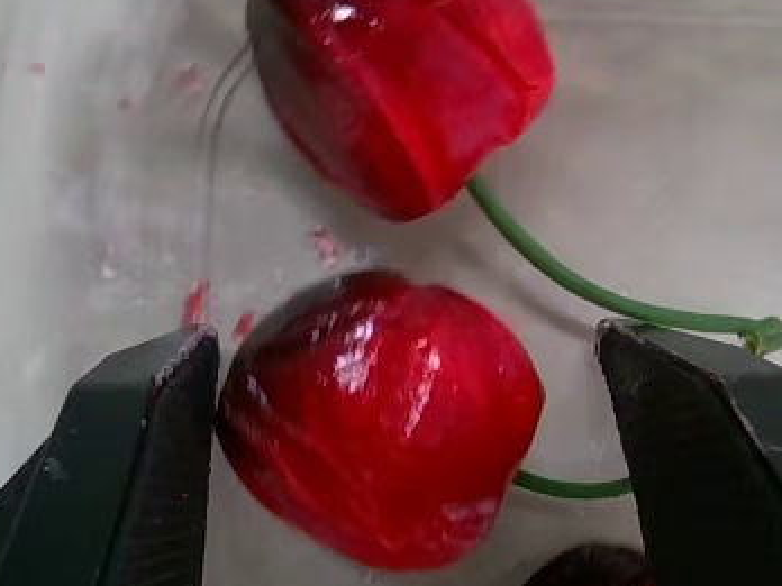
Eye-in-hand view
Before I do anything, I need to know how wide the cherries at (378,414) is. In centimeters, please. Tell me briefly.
Side to side, the width of the cherries at (378,414) is about 3.2 cm.
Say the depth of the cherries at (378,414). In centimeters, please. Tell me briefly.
The cherries at (378,414) appears at a camera distance of 8.1 cm.
